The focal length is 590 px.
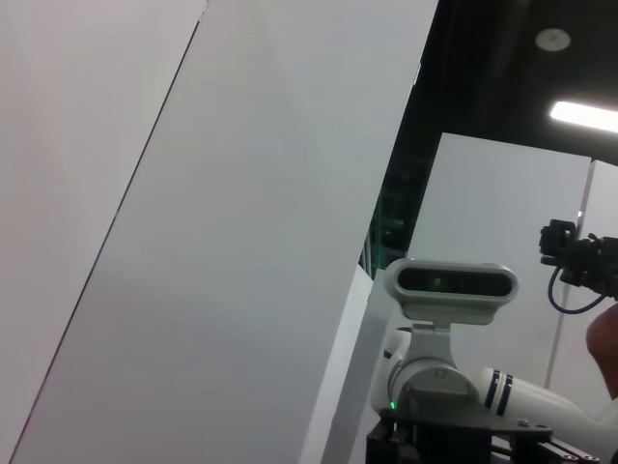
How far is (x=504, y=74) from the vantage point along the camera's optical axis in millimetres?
3722

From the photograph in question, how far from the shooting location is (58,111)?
0.74 m

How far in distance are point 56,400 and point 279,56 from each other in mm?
630

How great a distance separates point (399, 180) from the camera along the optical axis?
4.90 m

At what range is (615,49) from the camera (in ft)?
10.83

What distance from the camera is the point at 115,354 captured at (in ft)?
2.70

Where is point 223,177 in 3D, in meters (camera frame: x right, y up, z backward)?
(-0.124, 0.090, -0.918)

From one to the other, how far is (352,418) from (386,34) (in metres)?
0.97

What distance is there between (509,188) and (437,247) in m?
0.27

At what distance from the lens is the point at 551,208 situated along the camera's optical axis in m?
1.61

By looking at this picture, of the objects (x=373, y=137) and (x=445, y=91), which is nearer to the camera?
(x=373, y=137)

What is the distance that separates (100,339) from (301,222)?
33.3 cm

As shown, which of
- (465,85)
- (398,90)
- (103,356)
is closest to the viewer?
(103,356)

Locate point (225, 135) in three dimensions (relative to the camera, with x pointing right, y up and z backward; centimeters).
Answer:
(-12.4, 15.8, -94.1)

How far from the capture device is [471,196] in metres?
1.64

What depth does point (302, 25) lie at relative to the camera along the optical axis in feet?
3.33

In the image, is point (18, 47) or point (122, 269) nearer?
point (18, 47)

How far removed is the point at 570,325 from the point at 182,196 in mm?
1081

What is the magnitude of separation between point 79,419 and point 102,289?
178 millimetres

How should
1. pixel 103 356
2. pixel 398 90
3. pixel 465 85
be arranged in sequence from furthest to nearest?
pixel 465 85, pixel 398 90, pixel 103 356

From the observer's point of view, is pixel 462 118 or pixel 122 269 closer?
pixel 122 269

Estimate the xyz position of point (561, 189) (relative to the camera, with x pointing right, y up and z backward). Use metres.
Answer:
(0.709, 0.123, -1.627)

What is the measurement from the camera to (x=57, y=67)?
0.72 metres
